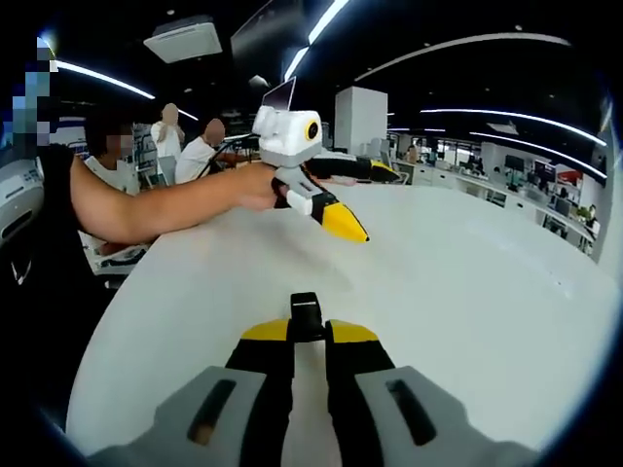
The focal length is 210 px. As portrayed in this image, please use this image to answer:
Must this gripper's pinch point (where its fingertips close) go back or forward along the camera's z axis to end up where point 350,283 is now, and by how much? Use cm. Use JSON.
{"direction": "forward", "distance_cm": 7.3}

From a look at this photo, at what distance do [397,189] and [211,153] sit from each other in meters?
1.427

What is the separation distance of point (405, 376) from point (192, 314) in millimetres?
166

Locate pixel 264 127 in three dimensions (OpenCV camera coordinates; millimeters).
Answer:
(-56, -127, 224)

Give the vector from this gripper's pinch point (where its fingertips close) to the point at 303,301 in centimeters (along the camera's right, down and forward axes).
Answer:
(-1.7, -0.5, 1.6)

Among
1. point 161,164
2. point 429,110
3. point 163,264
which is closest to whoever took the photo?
point 163,264

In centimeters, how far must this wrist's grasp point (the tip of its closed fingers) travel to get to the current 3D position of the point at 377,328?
5.0

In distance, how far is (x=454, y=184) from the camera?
2105 mm

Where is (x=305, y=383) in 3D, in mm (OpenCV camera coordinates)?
(-3, 94, 102)

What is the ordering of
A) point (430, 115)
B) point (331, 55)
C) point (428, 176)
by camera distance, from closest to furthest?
1. point (428, 176)
2. point (331, 55)
3. point (430, 115)

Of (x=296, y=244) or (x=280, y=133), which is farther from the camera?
(x=296, y=244)

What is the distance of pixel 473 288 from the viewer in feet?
0.577

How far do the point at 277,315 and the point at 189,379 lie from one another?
0.090 meters

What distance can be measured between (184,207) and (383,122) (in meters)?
5.338

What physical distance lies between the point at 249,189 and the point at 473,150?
21.128 feet

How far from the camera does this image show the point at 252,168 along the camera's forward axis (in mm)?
282

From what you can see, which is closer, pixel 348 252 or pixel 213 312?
pixel 213 312

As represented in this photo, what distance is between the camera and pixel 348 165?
0.965ft

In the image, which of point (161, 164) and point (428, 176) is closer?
point (161, 164)

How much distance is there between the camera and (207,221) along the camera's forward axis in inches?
13.99

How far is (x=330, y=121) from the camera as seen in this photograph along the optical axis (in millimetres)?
5619

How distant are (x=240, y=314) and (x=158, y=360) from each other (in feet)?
0.273

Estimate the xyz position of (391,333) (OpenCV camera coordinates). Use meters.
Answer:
(0.064, 0.080, 0.138)

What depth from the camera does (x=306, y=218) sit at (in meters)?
0.375

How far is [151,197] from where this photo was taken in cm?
27.2

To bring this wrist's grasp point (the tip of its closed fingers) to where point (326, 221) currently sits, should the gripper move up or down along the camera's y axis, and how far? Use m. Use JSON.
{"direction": "up", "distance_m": 0.066}

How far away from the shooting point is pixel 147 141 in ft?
13.007
